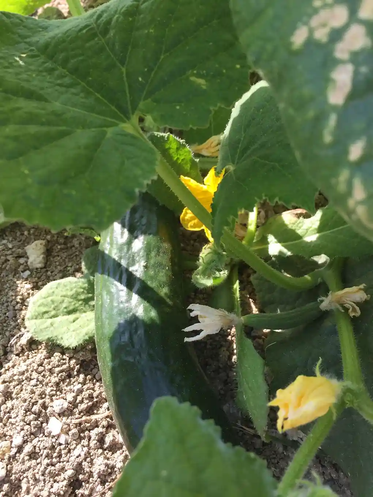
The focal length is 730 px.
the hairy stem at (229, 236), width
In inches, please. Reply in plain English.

0.3 in

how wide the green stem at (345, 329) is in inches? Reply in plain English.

About 0.3 in across.

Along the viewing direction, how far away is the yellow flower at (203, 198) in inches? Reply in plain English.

15.5 in from the camera.

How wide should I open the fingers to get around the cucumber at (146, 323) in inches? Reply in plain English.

About 2.1 in.

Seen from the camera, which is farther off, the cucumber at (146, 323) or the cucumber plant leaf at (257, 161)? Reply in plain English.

The more distant is the cucumber.

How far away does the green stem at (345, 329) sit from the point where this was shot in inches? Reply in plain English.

I'd say 14.8 in.

